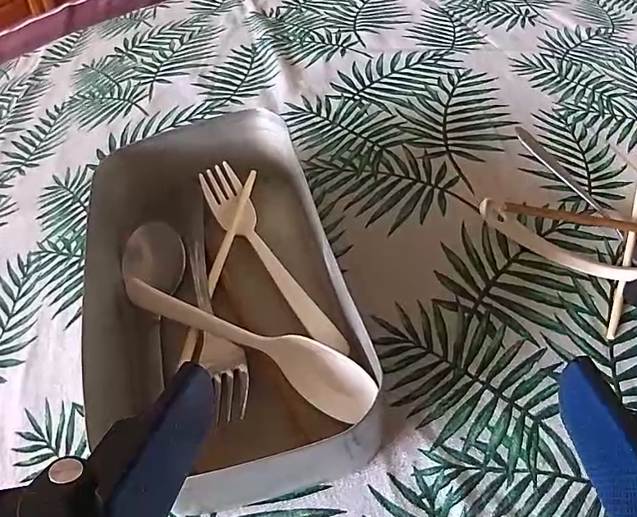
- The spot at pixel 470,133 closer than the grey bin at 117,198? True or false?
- False
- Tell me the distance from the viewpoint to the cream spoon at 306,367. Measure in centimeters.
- ~23.2 centimeters
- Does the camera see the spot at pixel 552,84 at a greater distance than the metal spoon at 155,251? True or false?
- True
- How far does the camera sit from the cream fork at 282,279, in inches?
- ~10.7 inches
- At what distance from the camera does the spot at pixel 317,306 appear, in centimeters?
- ~25.7 centimeters
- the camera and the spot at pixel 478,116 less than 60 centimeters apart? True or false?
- True
